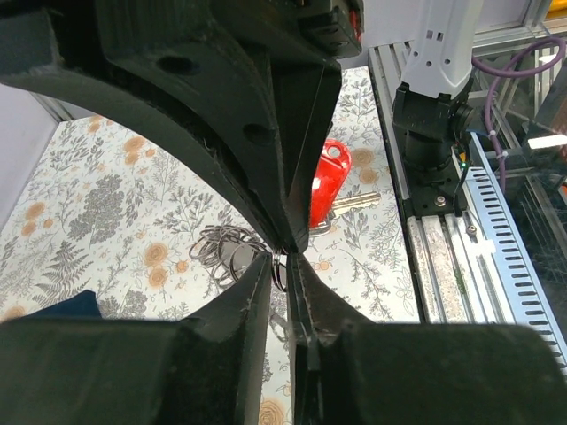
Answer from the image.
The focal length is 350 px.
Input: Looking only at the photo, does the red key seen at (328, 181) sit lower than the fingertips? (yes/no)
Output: No
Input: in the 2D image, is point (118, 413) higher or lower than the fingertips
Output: Lower
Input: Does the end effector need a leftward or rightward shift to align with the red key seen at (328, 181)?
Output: Right
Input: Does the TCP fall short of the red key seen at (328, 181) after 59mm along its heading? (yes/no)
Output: No
